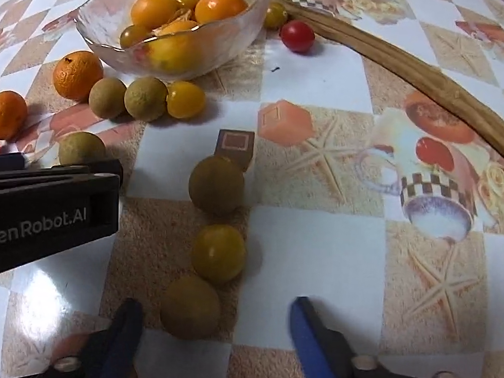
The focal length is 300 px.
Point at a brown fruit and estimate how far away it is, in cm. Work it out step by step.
Position in the image: (215, 179)
Endpoints: (213, 214), (219, 156)
Apparent size = √((219 − 213)² + (214 − 156)²) = 58 px
Real size ≈ 2.5 cm
Distance from the camera = focal length × real size / apparent size = 300 × 2.5 / 58 = 12.9 cm
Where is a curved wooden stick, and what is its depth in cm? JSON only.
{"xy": [426, 78], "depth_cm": 14.0}
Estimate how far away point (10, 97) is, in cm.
17.0
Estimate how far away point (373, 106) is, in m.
0.149
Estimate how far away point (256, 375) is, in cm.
11.7
